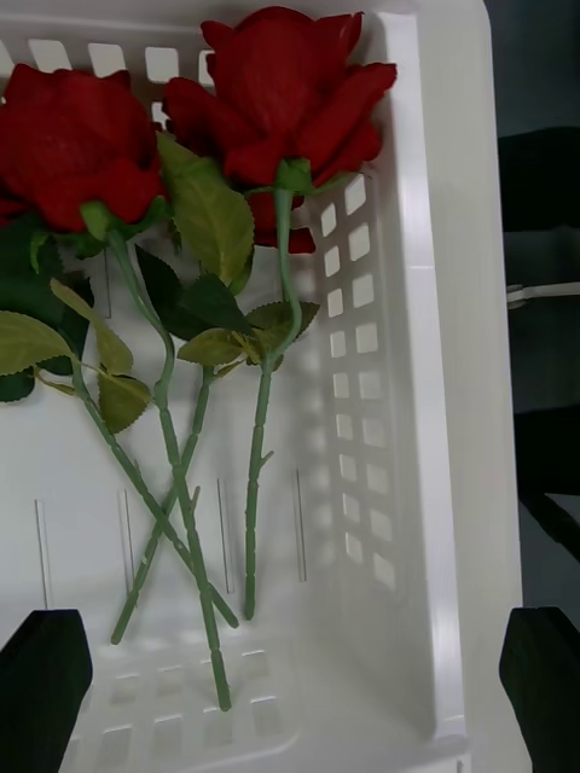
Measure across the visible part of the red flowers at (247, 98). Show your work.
Physical size: about 9.9 cm
Edge pixels: (165, 103), (388, 91)
Size in pixels = sqrt((388 - 165)^2 + (103 - 91)^2) = 223 px
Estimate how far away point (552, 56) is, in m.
1.03
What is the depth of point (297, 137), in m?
0.20
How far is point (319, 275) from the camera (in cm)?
30.0
